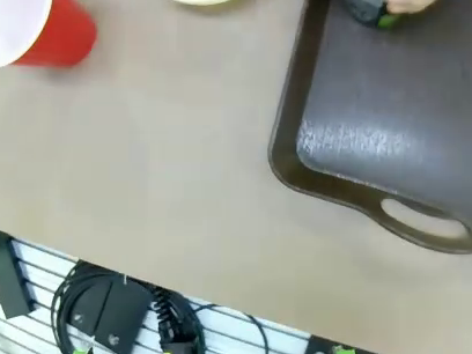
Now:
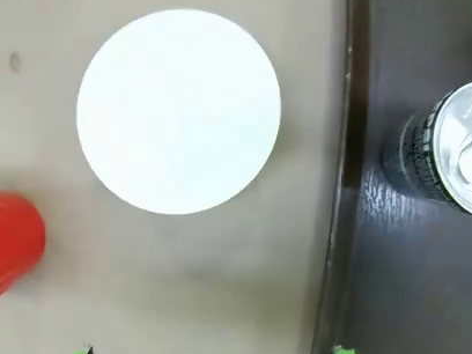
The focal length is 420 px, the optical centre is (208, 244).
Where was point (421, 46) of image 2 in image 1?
out of view
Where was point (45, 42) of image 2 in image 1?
out of view
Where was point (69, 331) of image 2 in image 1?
[95, 111]
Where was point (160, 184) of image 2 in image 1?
out of view
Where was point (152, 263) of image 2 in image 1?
[169, 57]
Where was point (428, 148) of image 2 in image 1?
out of view
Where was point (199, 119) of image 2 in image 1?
out of view
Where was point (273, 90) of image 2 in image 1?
out of view
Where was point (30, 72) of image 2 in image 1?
out of view
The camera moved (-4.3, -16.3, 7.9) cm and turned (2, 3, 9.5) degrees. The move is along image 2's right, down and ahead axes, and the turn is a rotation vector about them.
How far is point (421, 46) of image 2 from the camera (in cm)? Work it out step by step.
Same point in image 1: out of view, so can't triangulate
Depth ≈ 22.2 cm
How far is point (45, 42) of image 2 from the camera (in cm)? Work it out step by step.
Same point in image 1: out of view, so can't triangulate
Depth ≈ 26.6 cm
